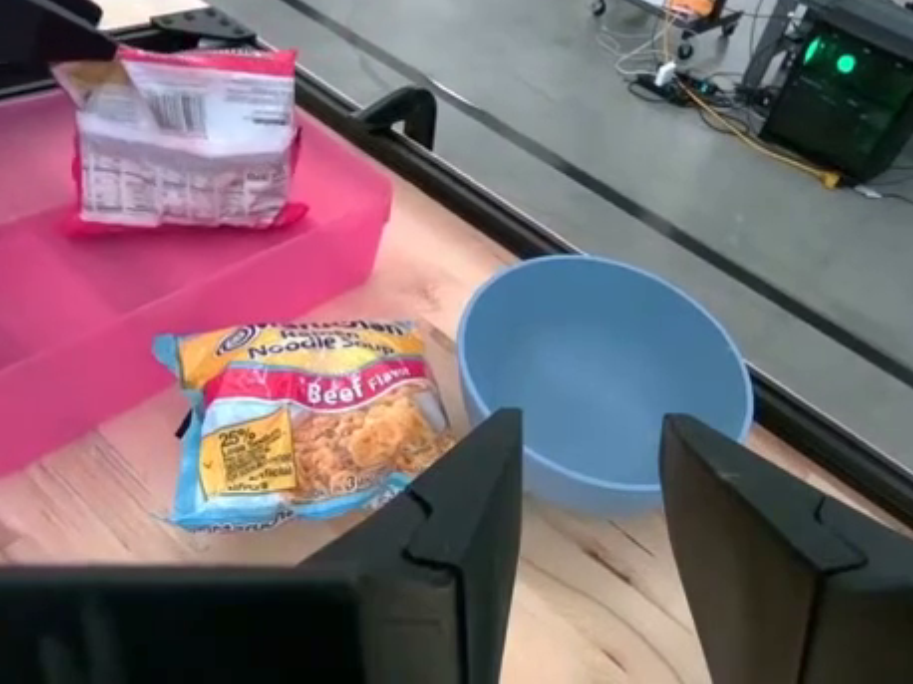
Input: If the photo were flipped horizontally, which side would the beef noodle pack be on, right or left? Return JSON.
Output: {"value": "right"}
Input: If you cropped rows off the top of the photo one at a time, which of the packet @ (180,136) or the beef noodle pack would disappear first? Return JSON.
Output: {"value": "the packet"}
Input: Scanning the photo from top to bottom, which of the beef noodle pack or the packet @ (180,136) would you reach last? Return JSON.
Output: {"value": "the beef noodle pack"}
